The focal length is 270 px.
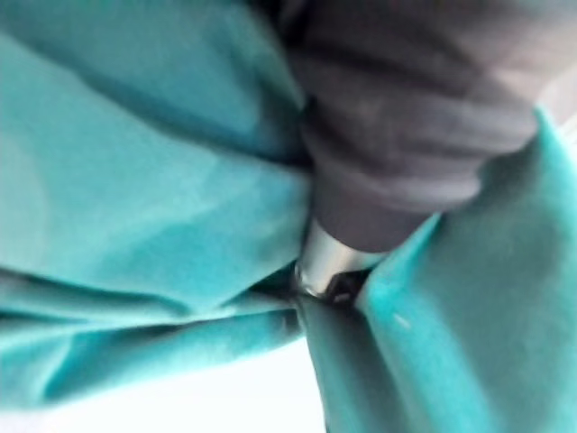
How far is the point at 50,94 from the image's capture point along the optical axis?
94mm

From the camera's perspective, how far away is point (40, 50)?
85mm

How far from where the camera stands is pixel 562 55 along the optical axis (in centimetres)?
8.2

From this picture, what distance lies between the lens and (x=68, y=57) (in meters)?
0.090

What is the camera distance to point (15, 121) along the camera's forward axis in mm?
93

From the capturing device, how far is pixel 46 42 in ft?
0.277

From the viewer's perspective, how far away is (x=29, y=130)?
0.319 feet
